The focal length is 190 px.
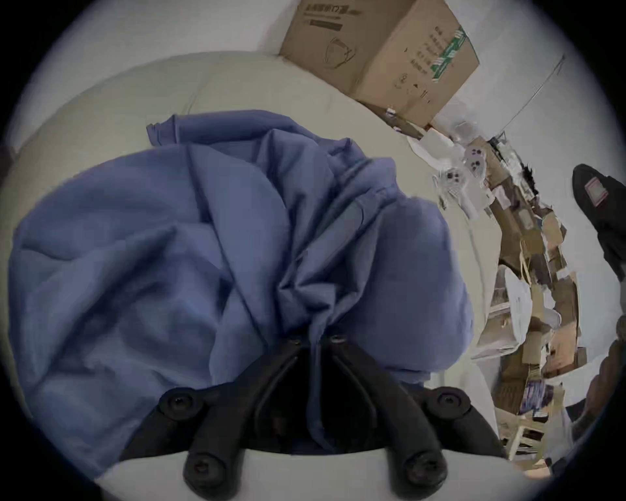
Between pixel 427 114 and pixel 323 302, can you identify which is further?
pixel 427 114

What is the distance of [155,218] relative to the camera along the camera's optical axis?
98 mm

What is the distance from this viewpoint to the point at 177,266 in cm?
9.5

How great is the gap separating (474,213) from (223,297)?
1.639ft

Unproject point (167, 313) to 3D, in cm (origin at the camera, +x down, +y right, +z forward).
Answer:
(3.8, -8.9, 8.6)

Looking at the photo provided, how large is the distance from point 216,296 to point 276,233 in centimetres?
5.5

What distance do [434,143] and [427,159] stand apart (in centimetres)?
12.3

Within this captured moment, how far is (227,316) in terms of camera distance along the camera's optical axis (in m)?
0.095

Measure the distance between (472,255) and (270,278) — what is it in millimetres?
339

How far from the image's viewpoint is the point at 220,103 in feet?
0.604

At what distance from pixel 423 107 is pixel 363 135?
1.894ft

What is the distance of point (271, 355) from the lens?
0.076 meters

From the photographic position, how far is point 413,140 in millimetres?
398

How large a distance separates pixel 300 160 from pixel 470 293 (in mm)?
279

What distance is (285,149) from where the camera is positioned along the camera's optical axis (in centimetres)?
13.3

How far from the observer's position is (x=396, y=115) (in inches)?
20.25

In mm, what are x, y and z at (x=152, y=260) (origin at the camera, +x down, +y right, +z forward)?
(6, -106, 93)

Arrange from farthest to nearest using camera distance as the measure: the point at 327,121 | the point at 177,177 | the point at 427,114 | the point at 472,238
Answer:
1. the point at 427,114
2. the point at 472,238
3. the point at 327,121
4. the point at 177,177

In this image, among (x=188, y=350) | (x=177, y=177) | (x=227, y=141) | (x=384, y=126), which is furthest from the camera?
(x=384, y=126)

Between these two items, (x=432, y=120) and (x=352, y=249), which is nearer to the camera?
(x=352, y=249)

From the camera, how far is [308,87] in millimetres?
323

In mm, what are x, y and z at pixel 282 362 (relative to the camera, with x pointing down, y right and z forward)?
(49, -14, 72)

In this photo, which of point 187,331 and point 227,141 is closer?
point 187,331
